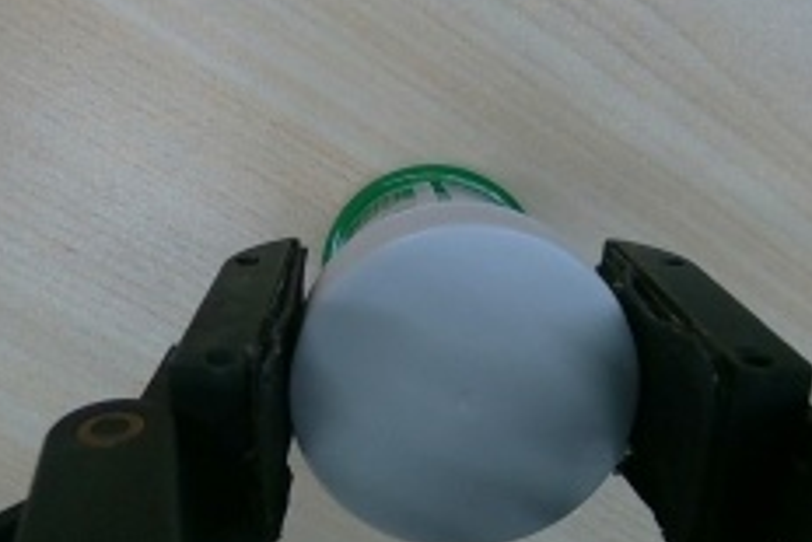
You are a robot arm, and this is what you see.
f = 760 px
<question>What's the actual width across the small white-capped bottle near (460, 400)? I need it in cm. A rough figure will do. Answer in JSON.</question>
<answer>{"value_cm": 4}</answer>
